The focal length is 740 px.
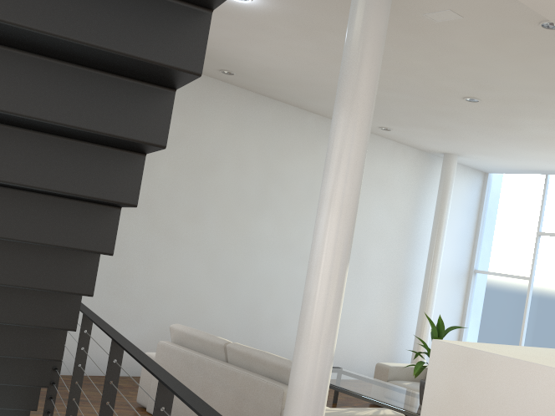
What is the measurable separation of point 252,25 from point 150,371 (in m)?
2.82

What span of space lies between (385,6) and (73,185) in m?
1.28

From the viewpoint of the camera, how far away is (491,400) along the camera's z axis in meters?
2.79

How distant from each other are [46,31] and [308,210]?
5052 millimetres

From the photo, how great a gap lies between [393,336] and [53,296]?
5110 mm

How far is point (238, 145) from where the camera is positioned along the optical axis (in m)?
6.20

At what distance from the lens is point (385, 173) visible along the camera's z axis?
288 inches

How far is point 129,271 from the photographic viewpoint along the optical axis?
5651 mm

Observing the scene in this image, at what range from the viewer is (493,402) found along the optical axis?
278 cm

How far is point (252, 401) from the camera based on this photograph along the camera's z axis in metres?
3.81

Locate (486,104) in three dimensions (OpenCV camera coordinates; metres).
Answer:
(1.51, -0.74, 5.28)

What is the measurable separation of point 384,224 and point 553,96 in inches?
111

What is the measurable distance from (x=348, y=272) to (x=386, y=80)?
2451mm

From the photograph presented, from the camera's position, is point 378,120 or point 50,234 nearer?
point 50,234

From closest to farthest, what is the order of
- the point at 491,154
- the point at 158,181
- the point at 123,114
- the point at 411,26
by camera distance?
the point at 123,114 → the point at 411,26 → the point at 158,181 → the point at 491,154

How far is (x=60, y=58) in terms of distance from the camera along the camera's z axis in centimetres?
197

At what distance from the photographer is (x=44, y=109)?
1977 mm

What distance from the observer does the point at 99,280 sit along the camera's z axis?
550cm

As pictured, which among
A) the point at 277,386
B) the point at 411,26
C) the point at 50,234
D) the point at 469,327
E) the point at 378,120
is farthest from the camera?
the point at 469,327

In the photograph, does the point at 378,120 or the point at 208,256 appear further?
the point at 378,120

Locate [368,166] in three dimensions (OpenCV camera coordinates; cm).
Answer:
(88, -40, 715)

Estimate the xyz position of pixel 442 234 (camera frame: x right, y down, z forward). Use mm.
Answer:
(1677, 266, 7429)
